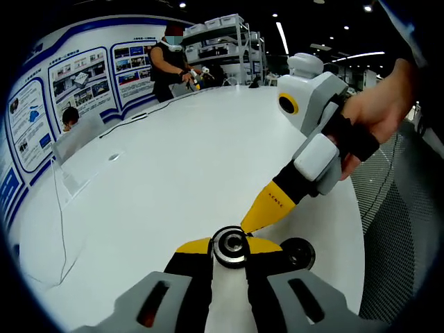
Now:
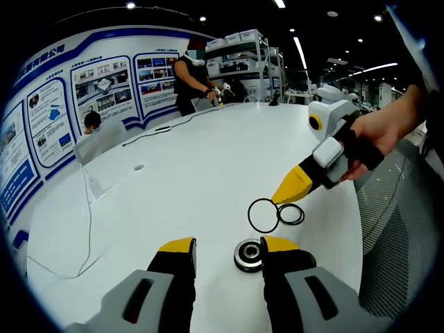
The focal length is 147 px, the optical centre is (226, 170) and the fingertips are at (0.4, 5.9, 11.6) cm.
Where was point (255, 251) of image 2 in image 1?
[238, 243]
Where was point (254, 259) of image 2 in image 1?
[237, 253]
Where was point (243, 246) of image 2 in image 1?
[224, 236]
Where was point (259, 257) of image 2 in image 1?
[242, 252]
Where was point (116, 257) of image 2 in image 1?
[92, 256]
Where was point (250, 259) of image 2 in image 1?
[233, 252]
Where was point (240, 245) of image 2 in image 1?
[220, 235]
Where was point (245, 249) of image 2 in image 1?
[227, 240]
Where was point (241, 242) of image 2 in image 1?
[222, 231]
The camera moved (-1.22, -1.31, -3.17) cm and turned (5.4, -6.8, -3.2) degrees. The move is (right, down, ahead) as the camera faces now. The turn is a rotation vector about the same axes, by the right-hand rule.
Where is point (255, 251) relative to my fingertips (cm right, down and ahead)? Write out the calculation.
Match in image 1: (238, 243)
Lens distortion: too large to triangulate
Estimated depth ≈ 15.6 cm
Right of the camera ≈ 3.6 cm
Down from the camera ≈ 9.8 cm
From the fingertips = (right, down, depth) − fingertips = (3.6, 9.8, 15.6) − (0.4, 5.9, 11.6) = (3.2, 3.9, 4.0) cm
Would the fingertips close on that exact spot? no
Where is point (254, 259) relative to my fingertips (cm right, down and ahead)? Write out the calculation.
Match in image 1: (237, 253)
Lens distortion: too large to triangulate
Estimated depth ≈ 14.7 cm
Right of the camera ≈ 3.3 cm
Down from the camera ≈ 10.5 cm
From the fingertips = (right, down, depth) − fingertips = (3.3, 10.5, 14.7) − (0.4, 5.9, 11.6) = (2.9, 4.6, 3.1) cm
Would the fingertips close on that exact spot? no
